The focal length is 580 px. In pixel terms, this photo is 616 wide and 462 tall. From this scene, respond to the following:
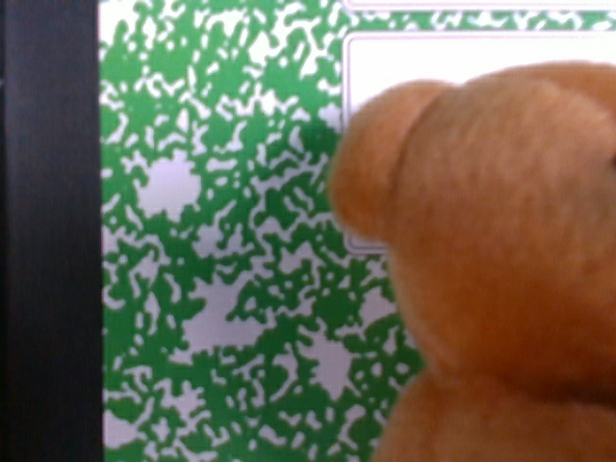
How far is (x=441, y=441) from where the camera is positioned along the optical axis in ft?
0.237

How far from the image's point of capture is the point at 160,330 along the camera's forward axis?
108 mm

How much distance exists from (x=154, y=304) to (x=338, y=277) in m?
0.034

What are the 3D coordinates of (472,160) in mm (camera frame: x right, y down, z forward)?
(18, -8, 65)

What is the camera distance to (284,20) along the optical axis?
109 mm

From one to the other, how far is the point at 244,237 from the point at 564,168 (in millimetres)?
61

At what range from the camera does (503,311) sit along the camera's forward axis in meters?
0.062

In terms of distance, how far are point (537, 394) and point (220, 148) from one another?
6.9 centimetres

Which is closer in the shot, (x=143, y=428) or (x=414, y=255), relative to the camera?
(x=414, y=255)

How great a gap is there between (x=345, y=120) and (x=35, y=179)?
5.8 centimetres

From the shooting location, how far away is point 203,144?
0.355 feet

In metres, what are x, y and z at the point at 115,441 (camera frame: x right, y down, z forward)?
(-0.035, 0.038, 0.107)

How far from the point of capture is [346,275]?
0.355 feet

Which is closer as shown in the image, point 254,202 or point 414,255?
point 414,255

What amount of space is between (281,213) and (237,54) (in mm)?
30

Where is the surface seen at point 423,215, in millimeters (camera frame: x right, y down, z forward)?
(13, -2, 67)

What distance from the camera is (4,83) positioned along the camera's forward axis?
0.109 metres

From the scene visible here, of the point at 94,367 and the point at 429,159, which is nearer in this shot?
the point at 429,159

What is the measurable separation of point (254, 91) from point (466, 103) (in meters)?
0.048

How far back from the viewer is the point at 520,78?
0.073 m

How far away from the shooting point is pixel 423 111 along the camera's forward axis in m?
0.077
